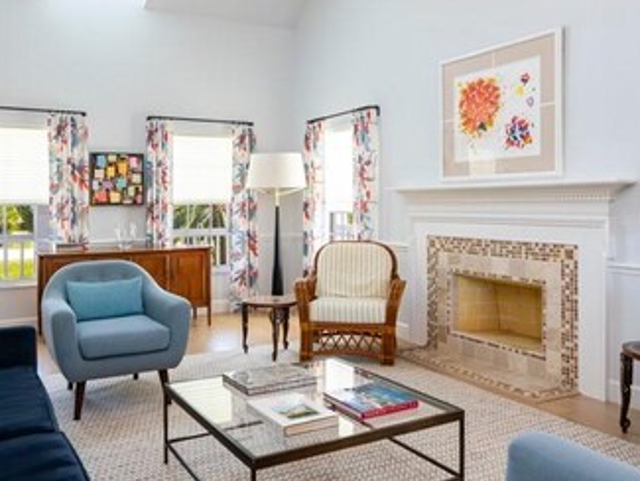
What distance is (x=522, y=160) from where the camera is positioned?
14.7ft

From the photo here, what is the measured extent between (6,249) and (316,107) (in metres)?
3.61

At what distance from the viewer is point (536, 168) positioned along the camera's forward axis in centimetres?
438

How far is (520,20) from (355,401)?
3207mm

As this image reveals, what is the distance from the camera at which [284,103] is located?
7159mm

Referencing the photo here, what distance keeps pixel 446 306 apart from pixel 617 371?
57.4 inches

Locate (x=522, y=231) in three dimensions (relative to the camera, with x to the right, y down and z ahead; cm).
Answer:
(145, -6, 445)

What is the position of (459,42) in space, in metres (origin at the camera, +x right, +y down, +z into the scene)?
(1.10, -1.59, 4.92)

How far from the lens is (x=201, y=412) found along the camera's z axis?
2.44 metres

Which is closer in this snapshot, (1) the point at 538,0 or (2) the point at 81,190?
(1) the point at 538,0

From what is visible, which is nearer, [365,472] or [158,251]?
[365,472]

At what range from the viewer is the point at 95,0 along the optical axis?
603 cm

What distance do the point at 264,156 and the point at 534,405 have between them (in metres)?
3.13

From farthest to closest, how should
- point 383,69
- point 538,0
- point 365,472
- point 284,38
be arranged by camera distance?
point 284,38
point 383,69
point 538,0
point 365,472

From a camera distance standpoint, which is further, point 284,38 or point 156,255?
point 284,38

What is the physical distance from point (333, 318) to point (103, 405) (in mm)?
1858

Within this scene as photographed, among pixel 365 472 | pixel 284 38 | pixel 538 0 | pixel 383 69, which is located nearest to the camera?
pixel 365 472

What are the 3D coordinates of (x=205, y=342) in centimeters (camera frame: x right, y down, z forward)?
(-107, 94, 546)

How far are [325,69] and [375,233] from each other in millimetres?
1985

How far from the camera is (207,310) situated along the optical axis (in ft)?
20.7

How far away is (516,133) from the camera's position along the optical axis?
4483mm

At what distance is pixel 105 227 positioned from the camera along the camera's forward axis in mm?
6174

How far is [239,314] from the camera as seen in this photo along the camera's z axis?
6.75 m
